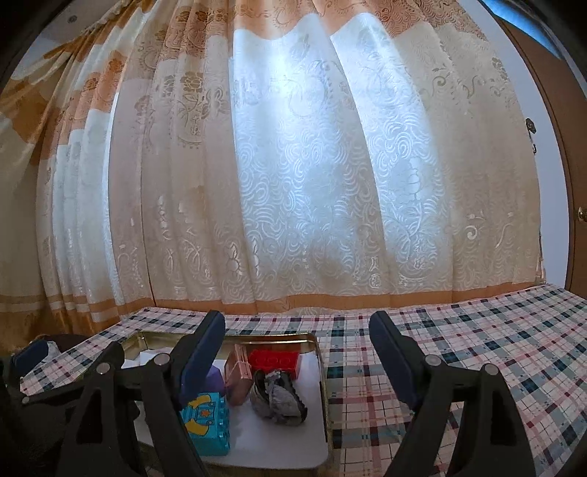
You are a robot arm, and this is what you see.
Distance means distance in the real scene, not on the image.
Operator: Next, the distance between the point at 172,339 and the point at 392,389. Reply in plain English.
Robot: The segment joining the point at 172,339 and the point at 392,389 has a length of 31.2cm.
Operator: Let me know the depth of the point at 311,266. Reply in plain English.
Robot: The camera is separated from the point at 311,266 by 46.4cm.
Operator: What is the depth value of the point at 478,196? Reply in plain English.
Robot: The camera is separated from the point at 478,196 by 34.5cm.
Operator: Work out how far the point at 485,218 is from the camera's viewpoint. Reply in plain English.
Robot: The camera sees the point at 485,218 at a depth of 35.0cm.
